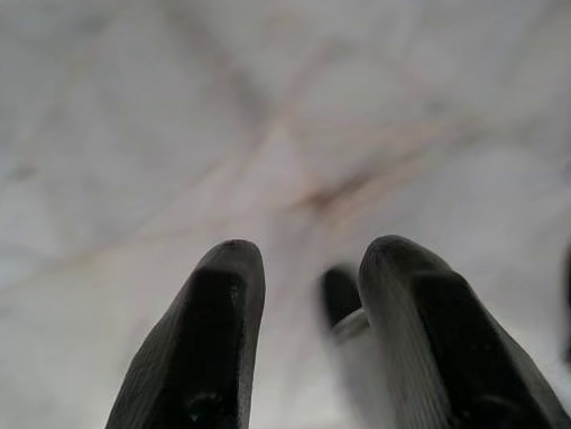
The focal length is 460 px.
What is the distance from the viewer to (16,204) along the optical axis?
2.479 feet

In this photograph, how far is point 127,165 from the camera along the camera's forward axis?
29.27 inches

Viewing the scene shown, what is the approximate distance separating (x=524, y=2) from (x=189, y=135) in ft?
1.904

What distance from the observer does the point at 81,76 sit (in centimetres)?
77.0

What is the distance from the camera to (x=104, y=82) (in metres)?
0.766

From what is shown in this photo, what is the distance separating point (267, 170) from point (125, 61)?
315 millimetres

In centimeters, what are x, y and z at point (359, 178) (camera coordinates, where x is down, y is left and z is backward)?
(-5.3, -10.7, -66.7)

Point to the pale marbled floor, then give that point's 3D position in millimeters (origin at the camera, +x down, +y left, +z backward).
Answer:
(143, 90), at (-204, 235, -758)

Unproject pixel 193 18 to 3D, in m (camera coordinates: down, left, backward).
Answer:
(-0.325, 0.152, -0.765)

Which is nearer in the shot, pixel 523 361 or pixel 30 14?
pixel 523 361

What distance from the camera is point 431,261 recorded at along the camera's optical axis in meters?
0.089

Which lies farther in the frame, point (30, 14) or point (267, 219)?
point (30, 14)

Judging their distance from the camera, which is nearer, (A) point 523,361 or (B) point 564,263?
(A) point 523,361

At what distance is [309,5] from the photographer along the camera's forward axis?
753 millimetres

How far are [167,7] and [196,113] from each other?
7.69 inches

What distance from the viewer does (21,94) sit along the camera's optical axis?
77.6 cm

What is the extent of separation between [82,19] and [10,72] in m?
0.152

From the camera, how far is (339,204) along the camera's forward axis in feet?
2.169
